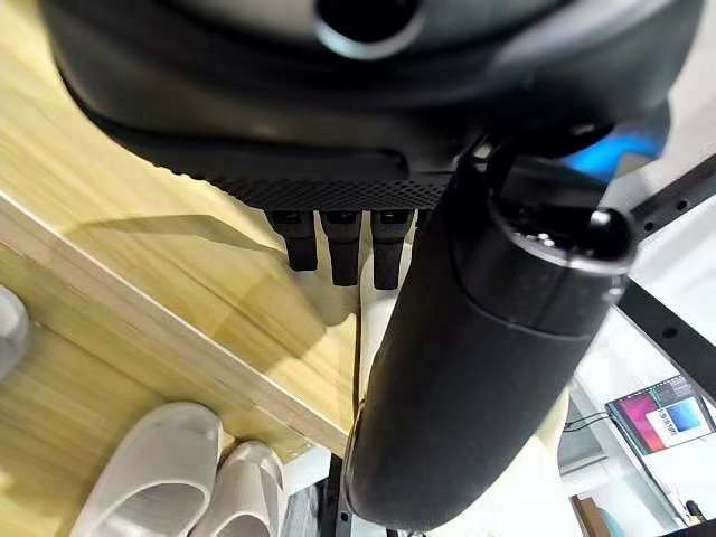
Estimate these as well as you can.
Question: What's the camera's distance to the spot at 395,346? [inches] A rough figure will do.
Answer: 3

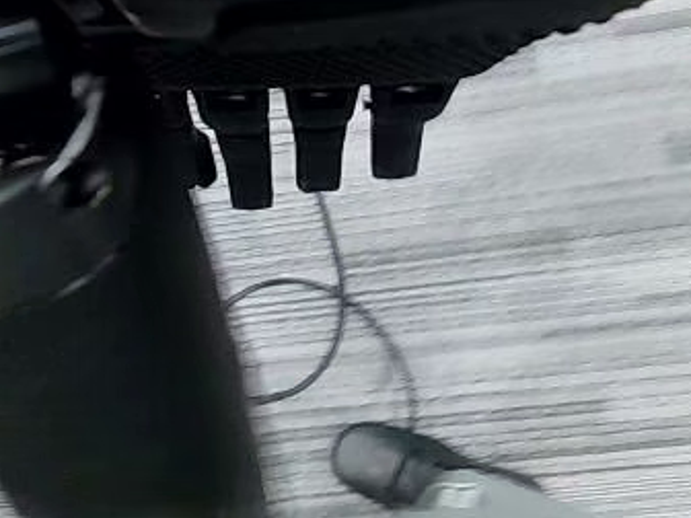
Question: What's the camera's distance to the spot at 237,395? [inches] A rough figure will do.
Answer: 3

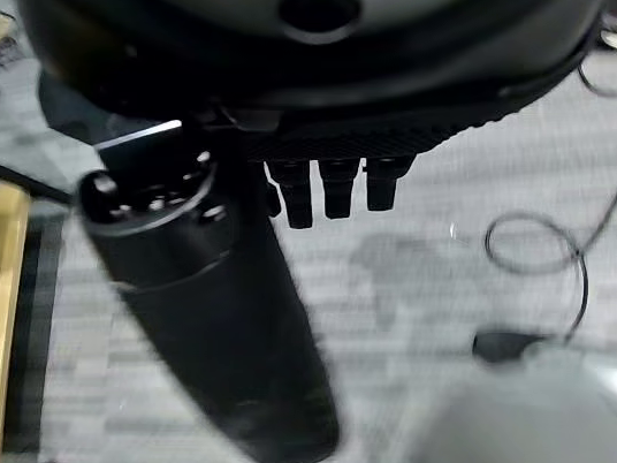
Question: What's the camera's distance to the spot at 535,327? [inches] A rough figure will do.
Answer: 21

